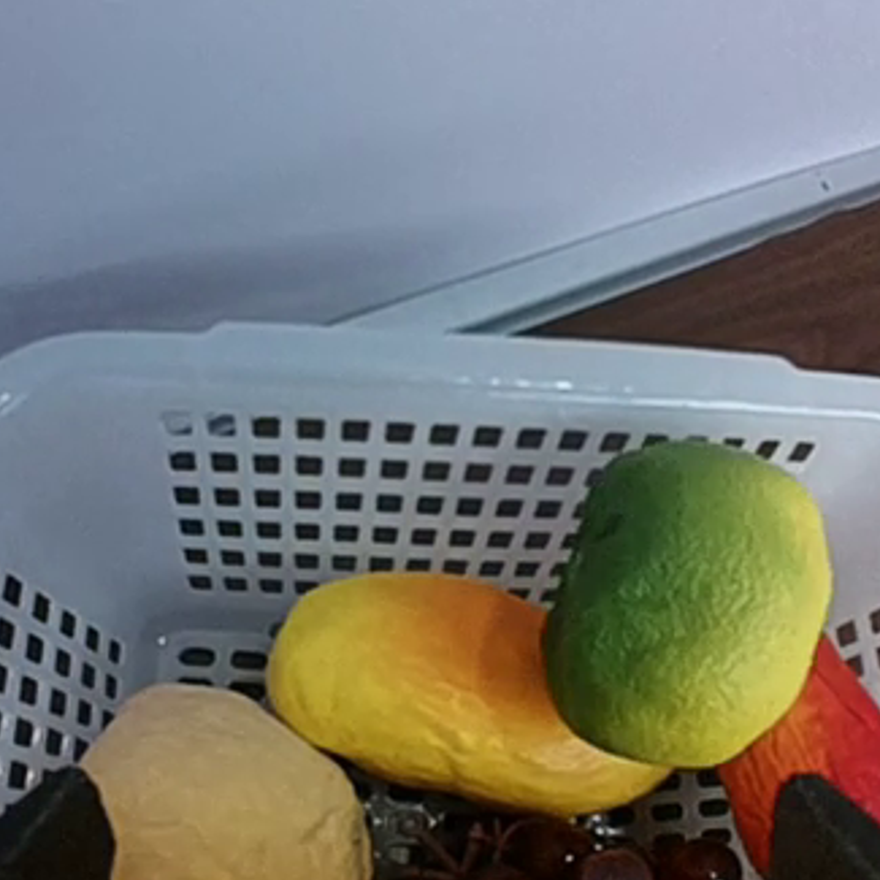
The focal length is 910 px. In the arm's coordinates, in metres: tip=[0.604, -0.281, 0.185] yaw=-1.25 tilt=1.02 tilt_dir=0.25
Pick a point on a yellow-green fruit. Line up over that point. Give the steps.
Yellow-green fruit: pixel (697, 580)
Spot straight below the gripper: (378, 865)
Error right in the image ≈ 0.056 m
Error up in the image ≈ 0.050 m
Image right, in the arm's axes = (cos(yaw), sin(yaw)) = (cos(-1.25), sin(-1.25)) = (0.315, -0.949)
Image up, in the arm's axes = (-sin(yaw), cos(yaw)) = (0.949, 0.315)
Move = error right × image right + error up × image up = 0.056 × (0.315, -0.949) + 0.050 × (0.949, 0.315) = (0.065, -0.037) m
Goal = tip + move = (0.604, -0.281) + (0.065, -0.037) = (0.669, -0.318) m
Distance to move = √(0.065² + (-0.037)²) = 0.075 m
Lined up already (within 0.02 m)? 0.075 ≥ 0.02, so no
